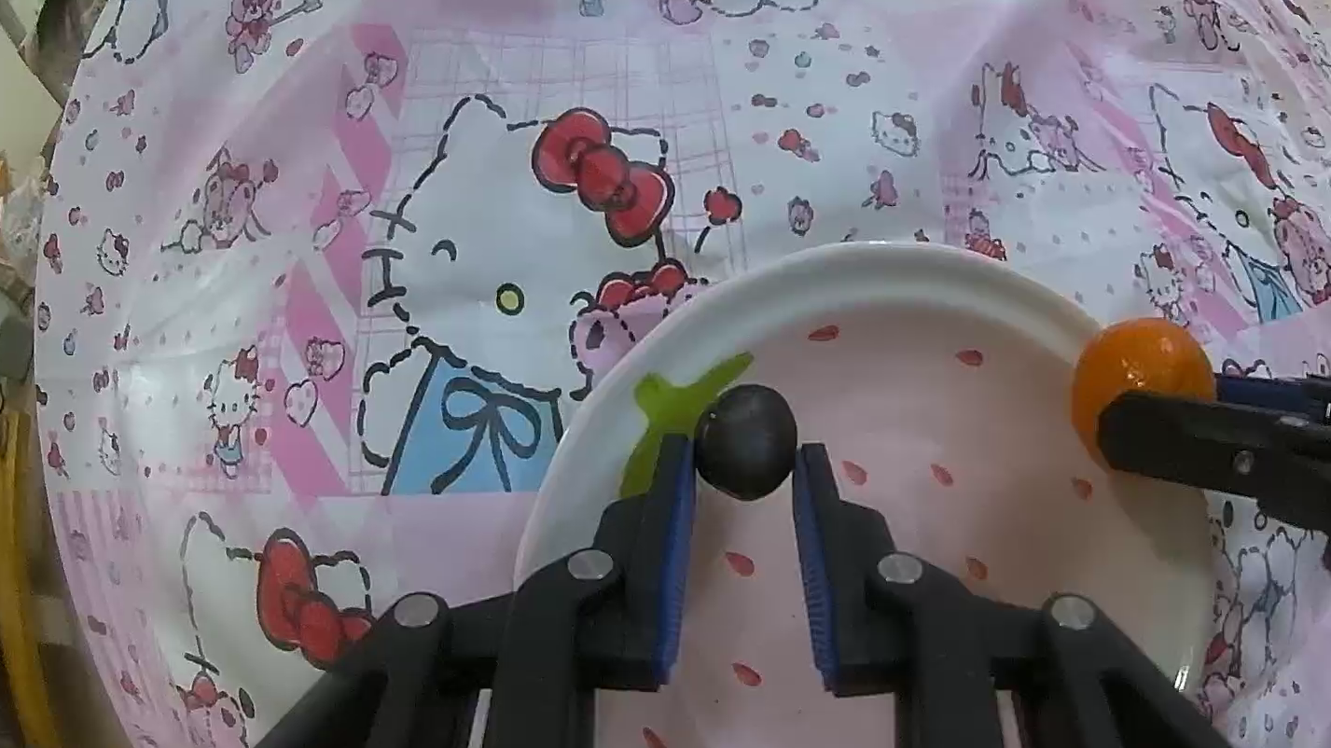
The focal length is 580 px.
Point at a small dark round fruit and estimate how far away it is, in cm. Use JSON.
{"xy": [747, 440], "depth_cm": 11.7}
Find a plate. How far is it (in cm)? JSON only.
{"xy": [922, 284], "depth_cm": 16.0}
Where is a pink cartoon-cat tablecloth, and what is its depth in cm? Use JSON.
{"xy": [549, 89], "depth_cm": 18.7}
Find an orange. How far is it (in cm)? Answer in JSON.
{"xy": [1142, 378], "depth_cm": 11.3}
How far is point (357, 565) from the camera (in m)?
0.113
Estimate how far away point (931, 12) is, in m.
0.213
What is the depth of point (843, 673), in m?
0.064
